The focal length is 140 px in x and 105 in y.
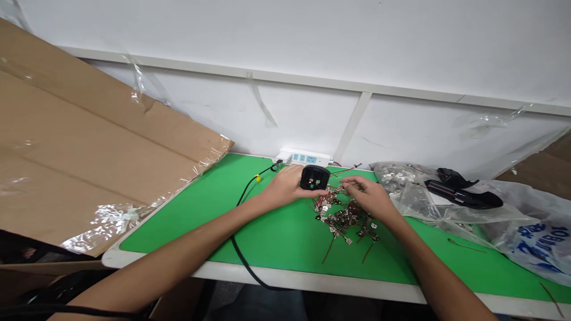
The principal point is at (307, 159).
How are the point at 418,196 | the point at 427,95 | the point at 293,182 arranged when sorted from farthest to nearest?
the point at 418,196
the point at 427,95
the point at 293,182

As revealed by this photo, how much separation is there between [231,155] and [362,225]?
49.2 centimetres

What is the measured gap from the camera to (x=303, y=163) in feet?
1.66

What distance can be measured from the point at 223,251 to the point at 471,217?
528mm

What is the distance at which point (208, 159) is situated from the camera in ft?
1.35

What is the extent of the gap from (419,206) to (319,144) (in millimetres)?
363

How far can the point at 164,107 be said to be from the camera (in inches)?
14.87

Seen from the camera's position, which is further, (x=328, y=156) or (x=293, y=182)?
(x=328, y=156)

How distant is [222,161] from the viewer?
46.4cm

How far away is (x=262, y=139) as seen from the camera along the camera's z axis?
0.51 metres

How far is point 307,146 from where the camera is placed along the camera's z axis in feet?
1.66

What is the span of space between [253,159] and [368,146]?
41.2 cm

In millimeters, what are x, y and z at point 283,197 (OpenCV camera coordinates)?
(-49, 102, 283)

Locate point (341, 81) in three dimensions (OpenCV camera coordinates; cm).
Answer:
(7.8, -24.0, 32.9)

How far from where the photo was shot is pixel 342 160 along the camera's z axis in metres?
0.55

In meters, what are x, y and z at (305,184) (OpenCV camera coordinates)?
(-0.005, 0.070, 0.297)

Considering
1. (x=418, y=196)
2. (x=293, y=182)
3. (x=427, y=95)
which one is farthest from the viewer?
(x=418, y=196)

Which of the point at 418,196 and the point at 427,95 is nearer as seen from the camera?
the point at 427,95

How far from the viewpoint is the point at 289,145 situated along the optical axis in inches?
20.02

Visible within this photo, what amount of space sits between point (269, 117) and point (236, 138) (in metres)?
0.18

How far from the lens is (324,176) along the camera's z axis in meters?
0.27

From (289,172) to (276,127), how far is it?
242 millimetres
